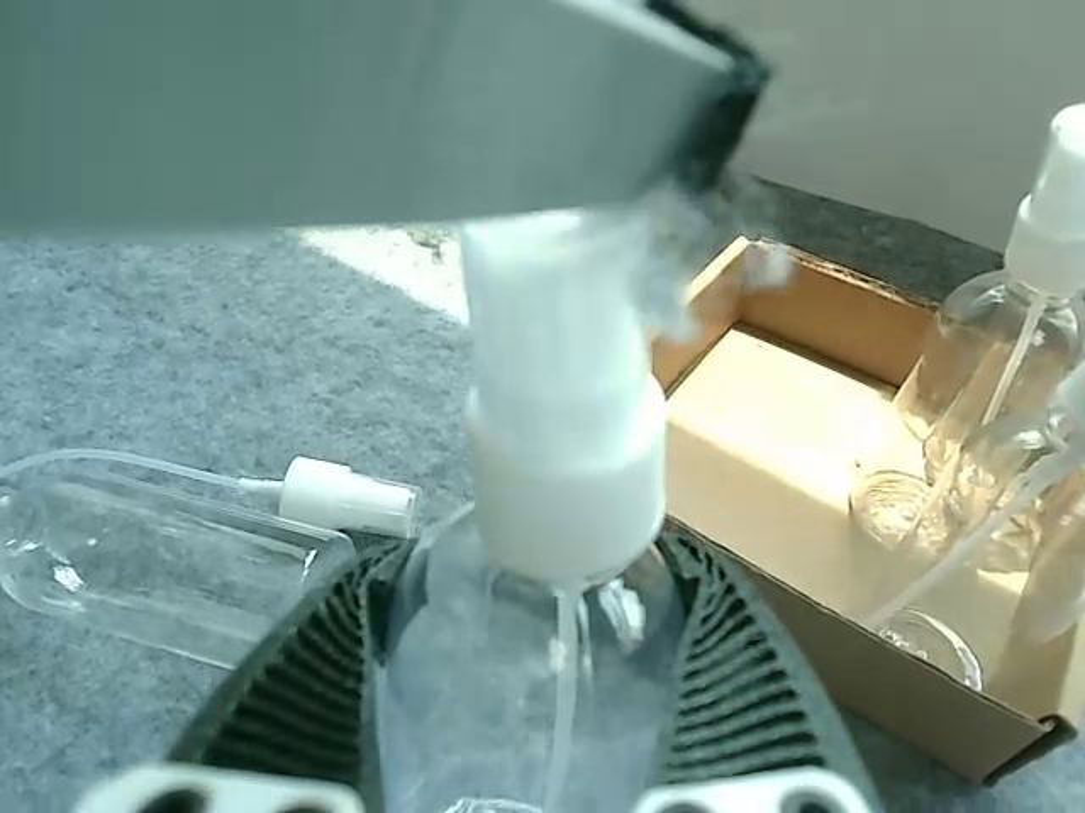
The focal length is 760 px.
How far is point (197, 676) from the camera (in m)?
0.213
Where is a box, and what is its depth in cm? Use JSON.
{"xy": [785, 376], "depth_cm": 32.0}
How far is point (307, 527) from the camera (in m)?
0.250
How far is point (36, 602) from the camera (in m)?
0.226
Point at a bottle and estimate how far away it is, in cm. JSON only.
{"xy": [1007, 334], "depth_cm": 20.9}
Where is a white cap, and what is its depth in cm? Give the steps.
Pixel: (322, 495)
Opposite edges: (282, 485), (414, 514)
Apparent span = √((414 - 282)² + (514 - 485)²) = 135 px
True span ≈ 4.2 cm
Distance = focal length · true span / apparent span = 760 · 4.2 / 135 = 23.6 cm
